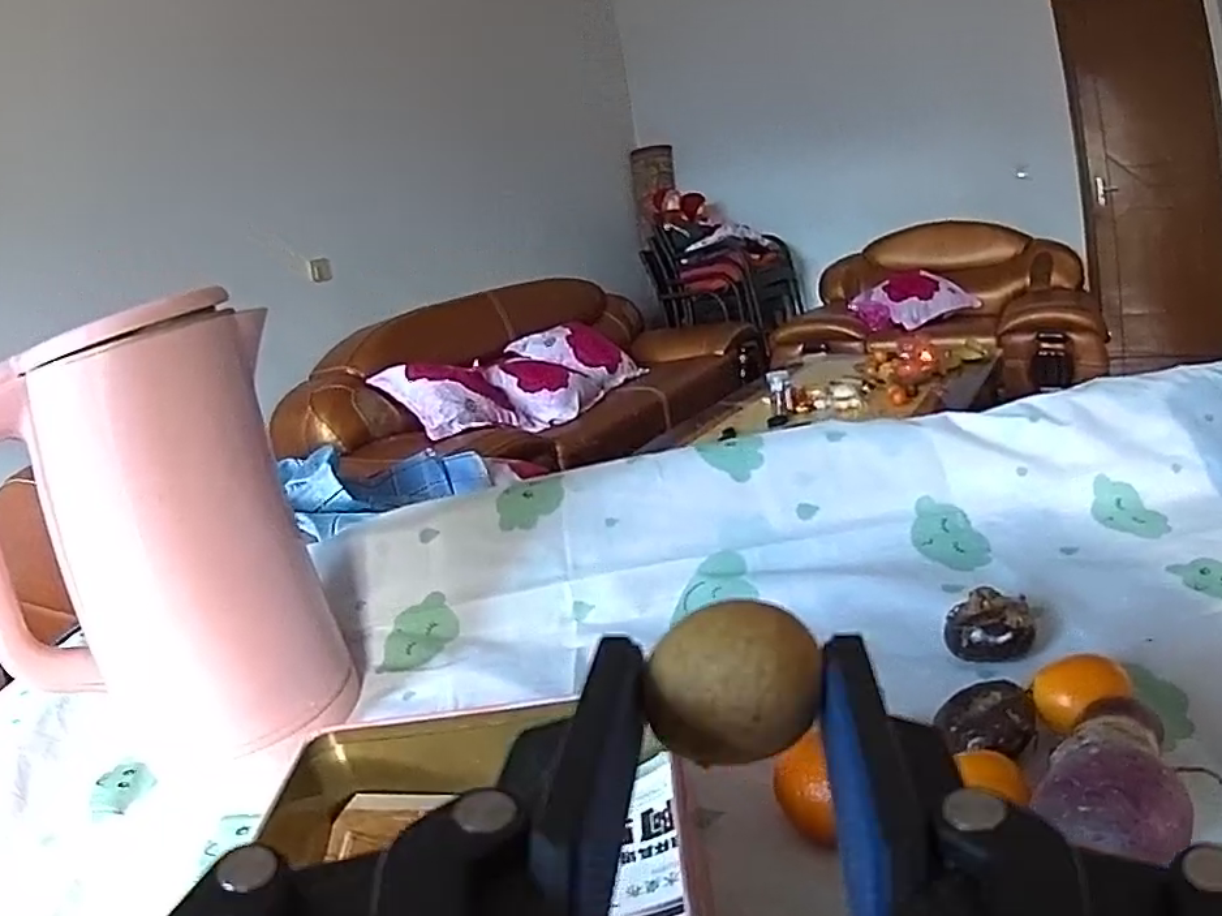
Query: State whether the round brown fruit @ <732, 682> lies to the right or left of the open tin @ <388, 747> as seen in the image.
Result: right
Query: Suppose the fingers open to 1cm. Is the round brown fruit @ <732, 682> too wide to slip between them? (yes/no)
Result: yes
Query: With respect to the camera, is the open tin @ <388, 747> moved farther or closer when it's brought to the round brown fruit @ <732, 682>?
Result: closer
